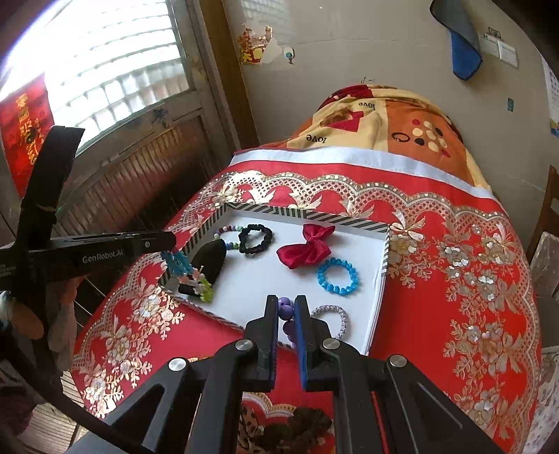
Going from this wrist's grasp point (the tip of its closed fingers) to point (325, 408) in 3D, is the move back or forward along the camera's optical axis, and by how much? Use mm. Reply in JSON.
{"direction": "forward", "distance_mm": 59}

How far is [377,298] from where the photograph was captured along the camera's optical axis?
0.253 m

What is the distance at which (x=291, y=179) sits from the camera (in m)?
0.473

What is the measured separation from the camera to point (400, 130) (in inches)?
17.79

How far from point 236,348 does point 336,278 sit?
254 mm

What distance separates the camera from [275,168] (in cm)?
50.6

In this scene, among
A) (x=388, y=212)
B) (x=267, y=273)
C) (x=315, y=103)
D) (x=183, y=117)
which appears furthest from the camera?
(x=315, y=103)

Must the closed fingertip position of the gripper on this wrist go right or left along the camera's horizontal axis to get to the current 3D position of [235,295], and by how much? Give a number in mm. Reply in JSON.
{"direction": "left", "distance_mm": 71}

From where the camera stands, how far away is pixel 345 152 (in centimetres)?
44.4

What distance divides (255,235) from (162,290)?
198 millimetres

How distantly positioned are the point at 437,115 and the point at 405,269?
53.6cm

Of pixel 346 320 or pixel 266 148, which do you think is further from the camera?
pixel 266 148

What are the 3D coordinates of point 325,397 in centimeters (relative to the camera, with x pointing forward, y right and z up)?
(19.8, 5.0, -16.9)

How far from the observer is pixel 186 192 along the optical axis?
68.3cm

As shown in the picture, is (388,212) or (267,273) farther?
(388,212)

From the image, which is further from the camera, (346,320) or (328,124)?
(328,124)

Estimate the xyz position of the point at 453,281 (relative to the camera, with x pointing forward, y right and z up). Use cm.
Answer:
(25.6, 27.0, -5.3)

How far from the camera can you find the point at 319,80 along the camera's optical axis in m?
0.579

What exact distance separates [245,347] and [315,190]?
40.4 centimetres

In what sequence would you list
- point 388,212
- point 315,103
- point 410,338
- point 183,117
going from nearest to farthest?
point 410,338
point 388,212
point 183,117
point 315,103

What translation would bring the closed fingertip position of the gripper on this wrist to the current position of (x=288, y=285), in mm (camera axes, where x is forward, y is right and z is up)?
(185, 9, -19)

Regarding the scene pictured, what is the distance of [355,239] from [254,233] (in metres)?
0.186

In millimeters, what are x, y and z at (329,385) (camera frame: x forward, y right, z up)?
(61, 16, -47)

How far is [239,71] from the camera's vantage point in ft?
2.101

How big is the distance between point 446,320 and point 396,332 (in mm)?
81

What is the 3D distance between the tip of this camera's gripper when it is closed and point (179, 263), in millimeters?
137

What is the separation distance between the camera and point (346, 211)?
40.4 centimetres
